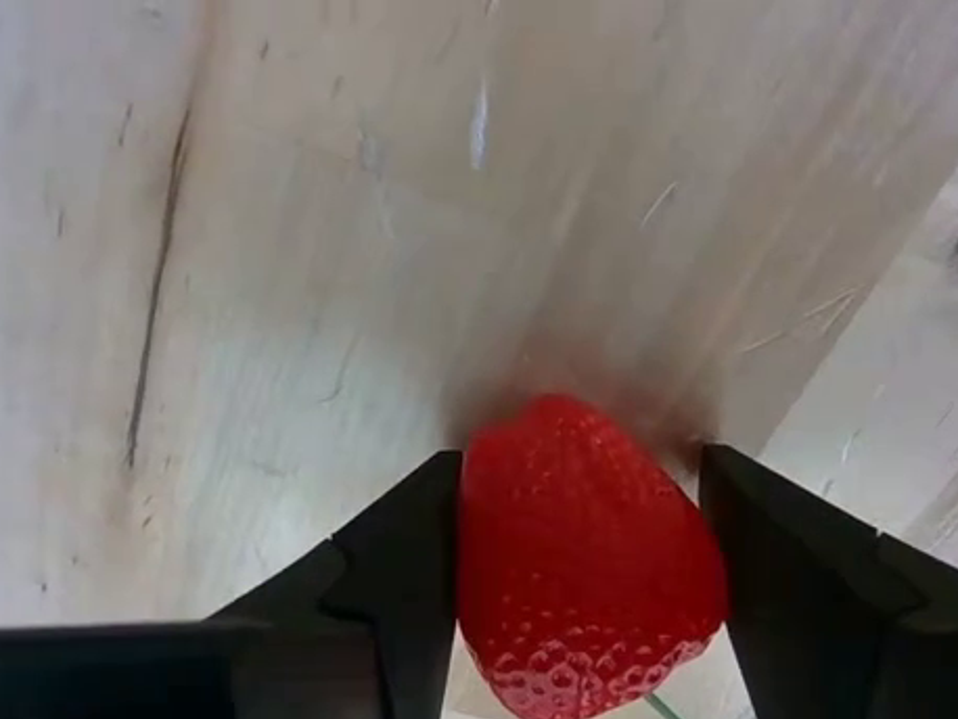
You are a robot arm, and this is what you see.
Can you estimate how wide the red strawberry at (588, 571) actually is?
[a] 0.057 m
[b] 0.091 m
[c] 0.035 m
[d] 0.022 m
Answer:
[c]
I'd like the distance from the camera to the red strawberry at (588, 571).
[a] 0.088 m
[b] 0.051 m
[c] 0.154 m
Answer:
[a]
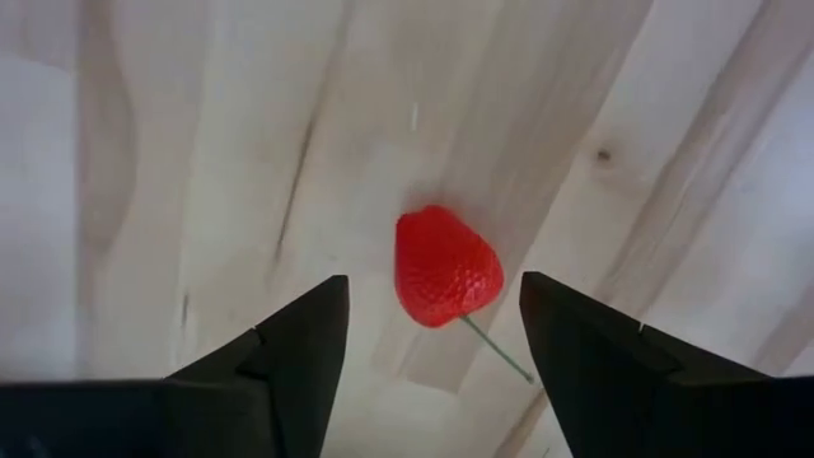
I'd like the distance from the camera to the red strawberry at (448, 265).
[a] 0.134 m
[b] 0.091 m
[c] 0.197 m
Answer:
[a]
